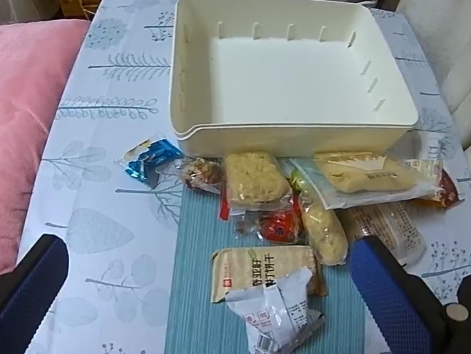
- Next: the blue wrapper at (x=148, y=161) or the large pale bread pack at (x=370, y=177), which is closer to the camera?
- the large pale bread pack
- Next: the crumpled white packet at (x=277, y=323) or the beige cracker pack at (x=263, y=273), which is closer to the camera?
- the crumpled white packet
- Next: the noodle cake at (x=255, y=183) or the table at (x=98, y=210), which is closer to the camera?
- the noodle cake
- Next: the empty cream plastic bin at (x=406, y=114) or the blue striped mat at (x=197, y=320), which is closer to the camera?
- the blue striped mat
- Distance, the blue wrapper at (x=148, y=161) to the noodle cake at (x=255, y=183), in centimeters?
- about 14.3 centimeters
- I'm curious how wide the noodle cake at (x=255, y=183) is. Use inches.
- about 2.4 inches
